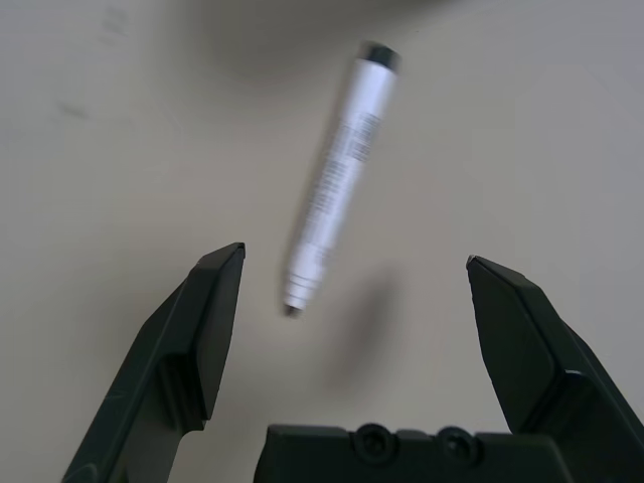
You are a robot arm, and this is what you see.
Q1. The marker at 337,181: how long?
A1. 11.9 centimeters.

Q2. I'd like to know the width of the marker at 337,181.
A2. 1.5 centimeters.

